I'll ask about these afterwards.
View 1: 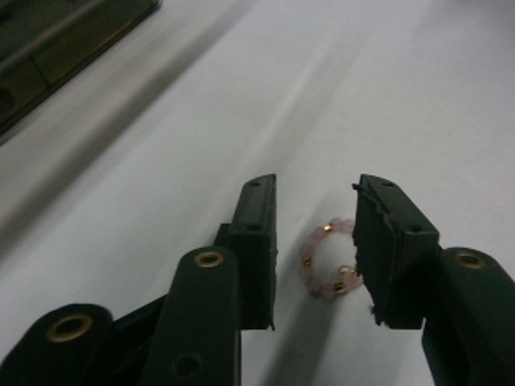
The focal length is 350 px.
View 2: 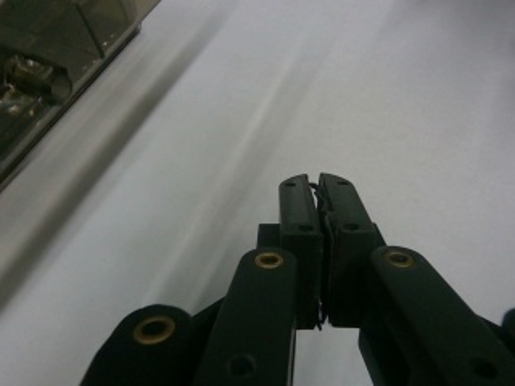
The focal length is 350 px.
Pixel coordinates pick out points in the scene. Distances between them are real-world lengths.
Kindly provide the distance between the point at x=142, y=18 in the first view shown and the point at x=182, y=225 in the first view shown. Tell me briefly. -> Straight line: 12.7 cm.
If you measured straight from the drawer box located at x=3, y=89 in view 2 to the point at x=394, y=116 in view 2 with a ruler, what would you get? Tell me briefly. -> Roughly 16.2 cm in a straight line.
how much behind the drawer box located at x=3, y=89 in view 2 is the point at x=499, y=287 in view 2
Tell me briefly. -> Just about 5.2 cm.
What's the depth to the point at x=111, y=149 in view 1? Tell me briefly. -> 14.9 cm or so.
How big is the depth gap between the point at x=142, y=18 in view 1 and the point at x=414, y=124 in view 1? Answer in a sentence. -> The point at x=142, y=18 in view 1 is 3.8 cm farther back.
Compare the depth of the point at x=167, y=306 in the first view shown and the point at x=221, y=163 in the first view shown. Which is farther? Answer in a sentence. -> The point at x=221, y=163 in the first view shown is further.
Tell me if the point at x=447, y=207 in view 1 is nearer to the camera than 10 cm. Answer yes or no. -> No
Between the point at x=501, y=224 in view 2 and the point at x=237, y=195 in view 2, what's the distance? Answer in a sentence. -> I get 11.9 cm.
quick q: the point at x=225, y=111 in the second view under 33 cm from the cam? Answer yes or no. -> Yes
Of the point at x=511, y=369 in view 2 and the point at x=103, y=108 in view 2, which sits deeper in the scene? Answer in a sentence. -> The point at x=103, y=108 in view 2 is further.
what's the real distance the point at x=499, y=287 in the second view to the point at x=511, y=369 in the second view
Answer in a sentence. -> That's roughly 11.2 cm.
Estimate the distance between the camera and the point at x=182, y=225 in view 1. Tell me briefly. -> Close to 13.0 cm.
